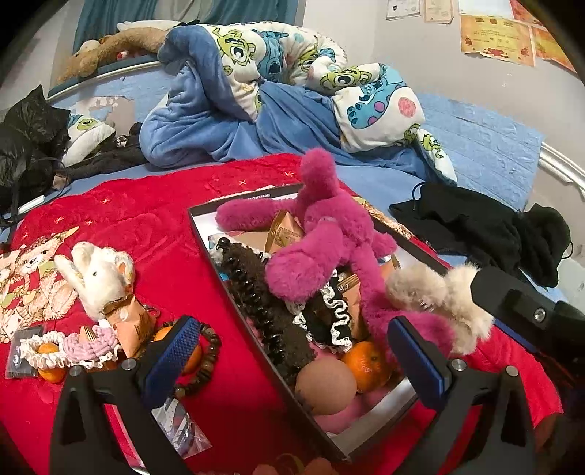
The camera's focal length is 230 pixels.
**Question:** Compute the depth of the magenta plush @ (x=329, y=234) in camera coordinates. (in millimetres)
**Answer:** 173

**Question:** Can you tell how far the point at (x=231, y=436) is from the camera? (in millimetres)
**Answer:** 108

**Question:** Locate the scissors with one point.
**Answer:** no scissors in view

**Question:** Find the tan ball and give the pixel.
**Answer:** (x=325, y=384)

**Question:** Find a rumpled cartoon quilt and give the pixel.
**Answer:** (x=274, y=91)

